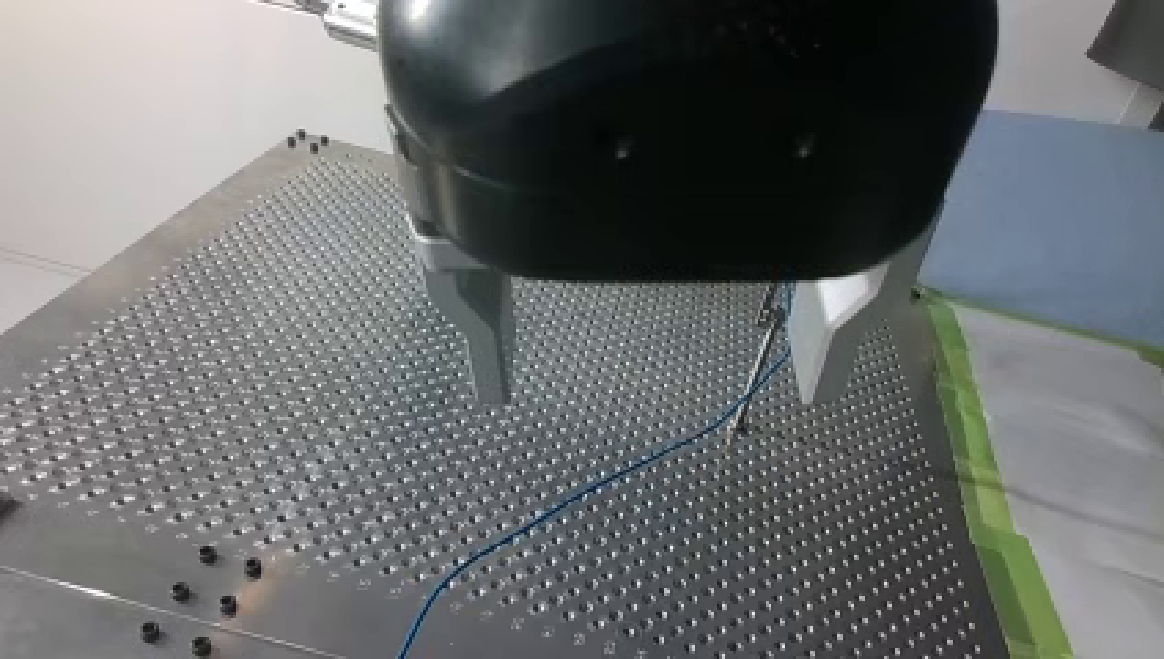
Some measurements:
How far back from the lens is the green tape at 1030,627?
60.6 centimetres
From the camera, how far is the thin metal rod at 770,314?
67.5 centimetres
